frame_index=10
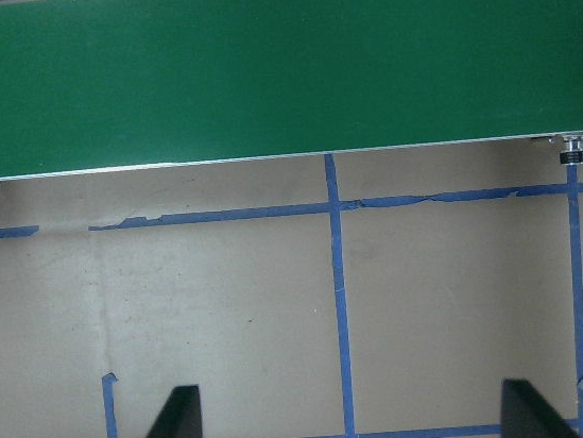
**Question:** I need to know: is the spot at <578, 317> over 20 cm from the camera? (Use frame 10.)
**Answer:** yes

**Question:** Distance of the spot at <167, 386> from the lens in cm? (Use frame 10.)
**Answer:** 51.6

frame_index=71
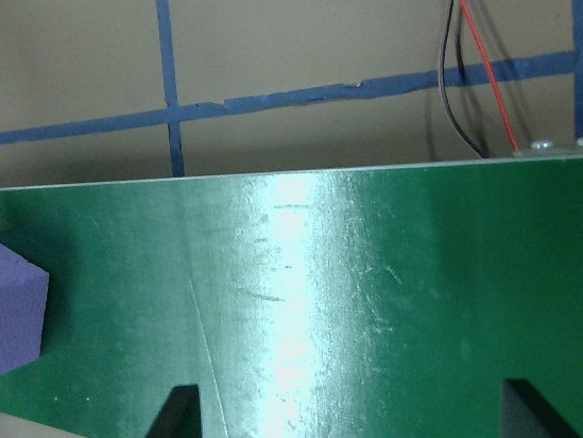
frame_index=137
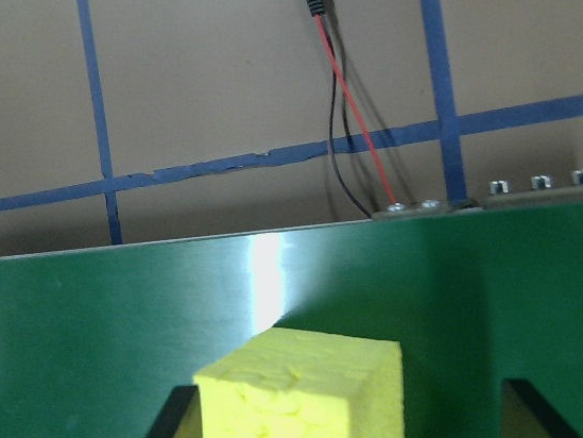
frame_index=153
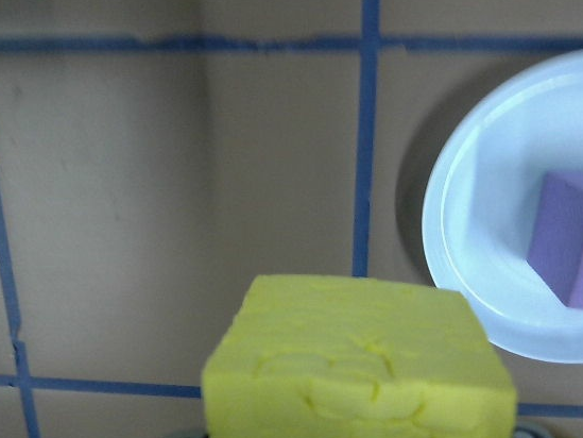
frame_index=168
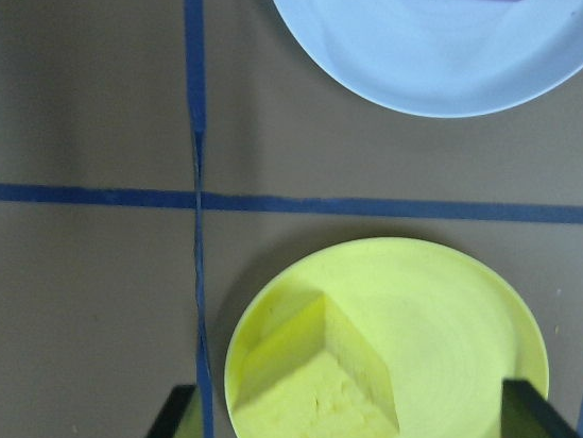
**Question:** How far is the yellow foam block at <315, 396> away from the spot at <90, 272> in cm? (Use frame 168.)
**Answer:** 16.4

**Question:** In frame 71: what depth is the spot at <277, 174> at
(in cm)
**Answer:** 20.9

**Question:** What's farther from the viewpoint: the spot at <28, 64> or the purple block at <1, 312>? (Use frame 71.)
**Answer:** spot at <28, 64>

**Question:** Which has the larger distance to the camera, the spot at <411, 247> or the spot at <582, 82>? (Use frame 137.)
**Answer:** spot at <582, 82>

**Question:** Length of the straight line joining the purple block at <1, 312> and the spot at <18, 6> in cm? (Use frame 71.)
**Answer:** 23.8

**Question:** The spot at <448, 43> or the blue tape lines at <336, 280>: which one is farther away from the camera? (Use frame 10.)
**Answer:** blue tape lines at <336, 280>

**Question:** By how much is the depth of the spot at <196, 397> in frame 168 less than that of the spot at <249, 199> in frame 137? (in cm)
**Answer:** 14.0

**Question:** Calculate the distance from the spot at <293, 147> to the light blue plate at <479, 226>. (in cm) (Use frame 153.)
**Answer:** 12.6

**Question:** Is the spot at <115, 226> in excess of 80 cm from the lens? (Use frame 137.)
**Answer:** no

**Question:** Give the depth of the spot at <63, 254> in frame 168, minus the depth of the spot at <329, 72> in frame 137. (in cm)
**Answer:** 6.7

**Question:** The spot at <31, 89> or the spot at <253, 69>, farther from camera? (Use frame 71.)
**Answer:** spot at <31, 89>

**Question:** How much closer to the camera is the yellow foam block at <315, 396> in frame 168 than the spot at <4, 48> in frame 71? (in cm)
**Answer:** 13.5

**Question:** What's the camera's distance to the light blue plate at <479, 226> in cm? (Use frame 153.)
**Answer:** 30.1

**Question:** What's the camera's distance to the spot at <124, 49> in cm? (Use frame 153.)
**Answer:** 29.7

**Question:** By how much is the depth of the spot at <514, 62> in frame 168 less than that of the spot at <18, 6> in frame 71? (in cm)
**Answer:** 11.8

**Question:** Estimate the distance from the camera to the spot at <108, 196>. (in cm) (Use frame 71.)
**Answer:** 25.8

